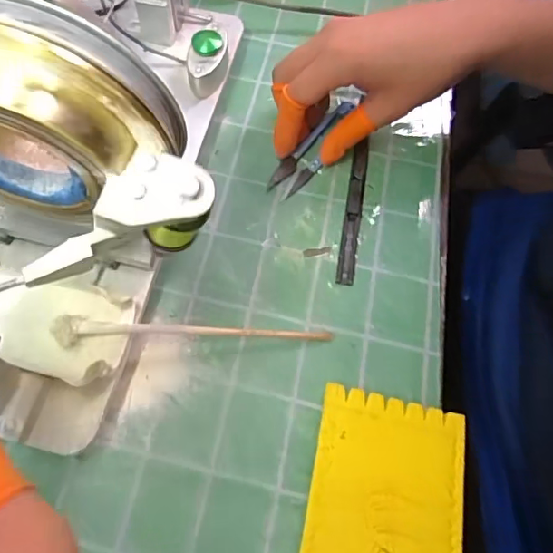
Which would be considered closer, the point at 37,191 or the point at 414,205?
the point at 37,191

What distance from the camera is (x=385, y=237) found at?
0.38 meters

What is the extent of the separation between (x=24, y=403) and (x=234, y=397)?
0.384 feet

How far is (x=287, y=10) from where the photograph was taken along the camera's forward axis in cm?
43.1

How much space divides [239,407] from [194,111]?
214mm

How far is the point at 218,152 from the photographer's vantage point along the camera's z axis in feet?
1.30

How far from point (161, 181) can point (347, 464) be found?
0.20 metres

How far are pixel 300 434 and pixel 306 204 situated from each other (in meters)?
0.15

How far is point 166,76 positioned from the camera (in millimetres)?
396

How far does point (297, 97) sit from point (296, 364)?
17.7 cm

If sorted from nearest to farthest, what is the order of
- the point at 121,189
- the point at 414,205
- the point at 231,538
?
the point at 121,189 → the point at 231,538 → the point at 414,205

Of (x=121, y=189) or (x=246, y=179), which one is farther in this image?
(x=246, y=179)

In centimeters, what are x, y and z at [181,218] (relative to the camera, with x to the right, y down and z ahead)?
(-3.8, -2.5, 21.0)

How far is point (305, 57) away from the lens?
352 millimetres

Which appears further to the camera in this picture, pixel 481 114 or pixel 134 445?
pixel 481 114

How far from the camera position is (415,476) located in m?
0.31

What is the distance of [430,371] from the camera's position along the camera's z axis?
1.134 ft

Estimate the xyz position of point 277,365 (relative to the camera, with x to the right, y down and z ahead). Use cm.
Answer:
(0.0, 5.3, 34.3)

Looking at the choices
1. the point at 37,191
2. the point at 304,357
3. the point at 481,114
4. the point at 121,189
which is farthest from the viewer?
the point at 481,114

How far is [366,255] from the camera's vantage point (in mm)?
373

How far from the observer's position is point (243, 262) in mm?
366

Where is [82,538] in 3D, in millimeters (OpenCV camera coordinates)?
(-104, 136, 306)

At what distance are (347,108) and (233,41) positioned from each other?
4.45 inches
